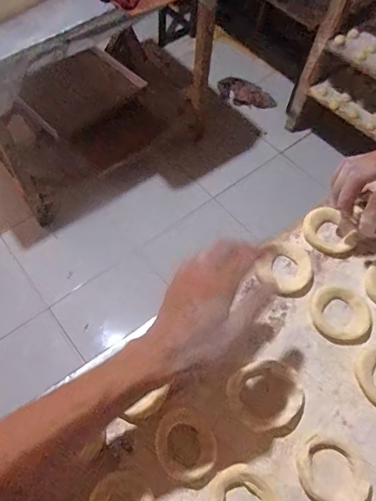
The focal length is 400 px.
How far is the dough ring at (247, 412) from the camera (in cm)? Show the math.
Edge pixels: (225, 394), (305, 394)
Actual size ≈ 8.1 cm
Apparent size = 305 − 225 = 80 px
Distance = focal length × actual size ÷ apparent size = 400 × 8.1 ÷ 80 = 40.5 cm
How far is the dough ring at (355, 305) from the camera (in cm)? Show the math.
Edge pixels: (310, 315), (371, 315)
Actual size ≈ 6.7 cm
Apparent size = 371 − 310 = 61 px
Distance = focal length × actual size ÷ apparent size = 400 × 6.7 ÷ 61 = 43.9 cm
